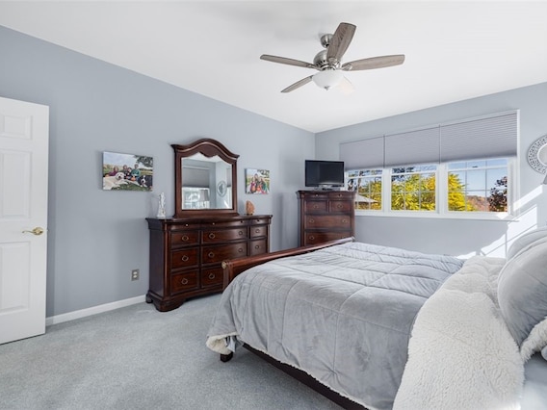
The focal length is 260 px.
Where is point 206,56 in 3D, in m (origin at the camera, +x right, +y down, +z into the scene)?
(-0.70, -1.58, 2.83)

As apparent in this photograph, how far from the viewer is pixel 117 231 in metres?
3.10

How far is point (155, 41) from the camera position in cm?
261

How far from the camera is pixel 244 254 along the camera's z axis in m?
3.74

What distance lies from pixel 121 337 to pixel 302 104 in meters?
3.72

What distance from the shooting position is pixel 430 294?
140cm

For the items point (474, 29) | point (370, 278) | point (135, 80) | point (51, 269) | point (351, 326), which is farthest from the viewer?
point (135, 80)

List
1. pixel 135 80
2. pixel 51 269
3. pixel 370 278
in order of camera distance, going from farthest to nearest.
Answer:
pixel 135 80 > pixel 51 269 > pixel 370 278

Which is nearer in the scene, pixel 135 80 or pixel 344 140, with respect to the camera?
pixel 135 80

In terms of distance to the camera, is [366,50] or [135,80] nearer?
[366,50]

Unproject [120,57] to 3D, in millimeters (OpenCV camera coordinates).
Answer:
(-1647, -1602, 2917)

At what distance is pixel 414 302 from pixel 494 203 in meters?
3.45

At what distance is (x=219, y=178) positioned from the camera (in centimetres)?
395

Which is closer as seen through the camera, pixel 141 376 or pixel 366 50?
pixel 141 376

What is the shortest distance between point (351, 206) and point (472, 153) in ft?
6.24

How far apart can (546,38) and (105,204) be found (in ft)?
15.5

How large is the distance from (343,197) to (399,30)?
8.74 ft

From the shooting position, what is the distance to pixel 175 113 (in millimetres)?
3559

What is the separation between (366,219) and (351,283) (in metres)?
3.45

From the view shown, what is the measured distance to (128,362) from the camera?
6.66ft

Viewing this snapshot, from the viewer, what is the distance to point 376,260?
232 centimetres

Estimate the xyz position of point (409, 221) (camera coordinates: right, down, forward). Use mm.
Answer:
(2281, 281, 4321)

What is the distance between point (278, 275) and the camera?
178 cm
